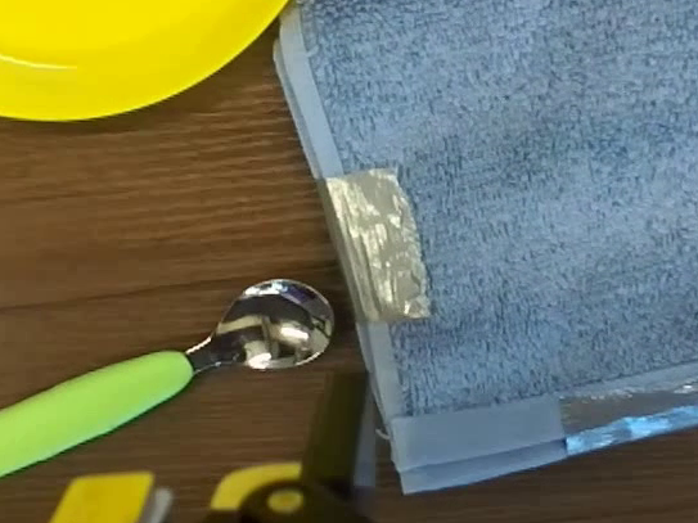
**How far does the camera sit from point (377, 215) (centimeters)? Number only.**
31.2

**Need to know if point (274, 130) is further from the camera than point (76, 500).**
Yep

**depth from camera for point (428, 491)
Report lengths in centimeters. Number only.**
34.0

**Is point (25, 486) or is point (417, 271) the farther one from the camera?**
point (25, 486)

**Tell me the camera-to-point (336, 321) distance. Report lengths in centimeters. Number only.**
34.0

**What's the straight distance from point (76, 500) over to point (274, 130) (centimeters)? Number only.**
22.3

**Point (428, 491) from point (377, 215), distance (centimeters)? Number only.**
10.5

